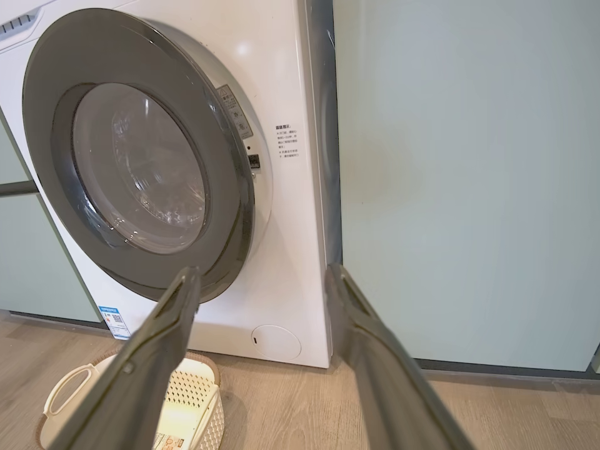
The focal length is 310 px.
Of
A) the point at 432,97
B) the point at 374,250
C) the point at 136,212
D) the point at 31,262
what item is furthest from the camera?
the point at 31,262

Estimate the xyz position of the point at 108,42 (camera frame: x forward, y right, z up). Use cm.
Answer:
(41.4, -28.6, 27.6)

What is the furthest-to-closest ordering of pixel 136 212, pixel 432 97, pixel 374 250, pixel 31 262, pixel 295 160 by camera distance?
1. pixel 31 262
2. pixel 136 212
3. pixel 374 250
4. pixel 295 160
5. pixel 432 97

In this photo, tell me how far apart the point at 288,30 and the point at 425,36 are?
168 millimetres

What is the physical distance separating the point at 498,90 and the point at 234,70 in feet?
1.118

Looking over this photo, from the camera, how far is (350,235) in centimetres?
51.5

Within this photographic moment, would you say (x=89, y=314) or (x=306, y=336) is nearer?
(x=306, y=336)

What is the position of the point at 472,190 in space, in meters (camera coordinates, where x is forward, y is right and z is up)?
(0.458, 0.242, 0.048)

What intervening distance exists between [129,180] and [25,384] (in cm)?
67.6

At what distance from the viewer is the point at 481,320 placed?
0.555 m

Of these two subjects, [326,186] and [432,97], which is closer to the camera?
[432,97]

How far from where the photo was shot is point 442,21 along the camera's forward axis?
1.223ft

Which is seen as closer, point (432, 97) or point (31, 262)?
point (432, 97)

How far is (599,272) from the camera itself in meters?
0.486

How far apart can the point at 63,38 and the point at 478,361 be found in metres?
0.912

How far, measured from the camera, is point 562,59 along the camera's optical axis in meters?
0.375

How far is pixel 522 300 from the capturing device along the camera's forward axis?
1.723ft

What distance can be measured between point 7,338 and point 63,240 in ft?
1.975

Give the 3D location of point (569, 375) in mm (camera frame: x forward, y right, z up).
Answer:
(584, 485, -271)

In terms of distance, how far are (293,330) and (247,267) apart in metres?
0.173

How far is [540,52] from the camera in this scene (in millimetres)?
375

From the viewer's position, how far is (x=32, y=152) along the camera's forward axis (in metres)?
0.522

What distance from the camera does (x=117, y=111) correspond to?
497mm
